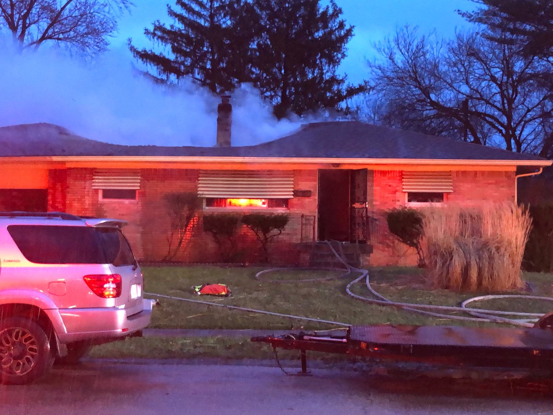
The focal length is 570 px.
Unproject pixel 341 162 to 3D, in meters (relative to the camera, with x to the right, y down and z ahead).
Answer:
(1.73, -1.20, 15.16)

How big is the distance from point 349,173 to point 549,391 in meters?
11.7

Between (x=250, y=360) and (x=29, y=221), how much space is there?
2951 mm

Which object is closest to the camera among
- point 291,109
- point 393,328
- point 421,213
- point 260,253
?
point 393,328

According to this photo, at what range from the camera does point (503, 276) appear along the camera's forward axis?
1055 cm

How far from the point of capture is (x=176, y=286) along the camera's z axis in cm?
1131

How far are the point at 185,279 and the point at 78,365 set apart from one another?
5.62m

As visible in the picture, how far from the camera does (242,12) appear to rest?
30.0 metres

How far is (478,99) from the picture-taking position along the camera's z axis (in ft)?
87.1

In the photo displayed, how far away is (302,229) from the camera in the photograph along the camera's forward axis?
15.5m

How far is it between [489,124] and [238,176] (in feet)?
53.7

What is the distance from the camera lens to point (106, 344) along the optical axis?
24.1ft

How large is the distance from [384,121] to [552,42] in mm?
8996

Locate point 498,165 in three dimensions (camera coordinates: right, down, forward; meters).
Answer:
(5.94, -1.12, 15.18)

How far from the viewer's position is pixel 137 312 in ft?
19.9

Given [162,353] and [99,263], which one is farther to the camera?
[162,353]

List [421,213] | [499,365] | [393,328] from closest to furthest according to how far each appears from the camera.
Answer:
1. [499,365]
2. [393,328]
3. [421,213]

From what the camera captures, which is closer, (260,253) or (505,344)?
(505,344)

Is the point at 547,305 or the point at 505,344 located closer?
the point at 505,344

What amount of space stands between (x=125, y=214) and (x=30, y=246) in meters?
10.3

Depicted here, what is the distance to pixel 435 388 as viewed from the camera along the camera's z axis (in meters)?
5.84

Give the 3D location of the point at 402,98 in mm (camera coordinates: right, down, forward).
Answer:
(6218, -5357, 27859)

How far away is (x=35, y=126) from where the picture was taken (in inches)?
807
